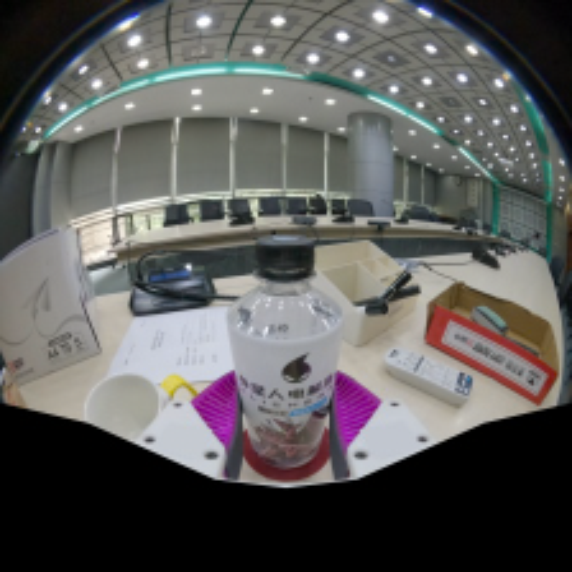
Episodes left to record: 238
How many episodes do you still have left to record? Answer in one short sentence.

There are 238 episodes left to record.

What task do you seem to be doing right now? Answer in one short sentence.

I seem to be picking up or placing a bottle on a table.

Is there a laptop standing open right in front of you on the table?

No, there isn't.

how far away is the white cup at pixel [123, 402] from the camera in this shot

About 13.9 centimetres.

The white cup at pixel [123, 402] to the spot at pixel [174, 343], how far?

About 19.2 centimetres.

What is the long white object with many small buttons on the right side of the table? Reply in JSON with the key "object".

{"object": "remote control"}

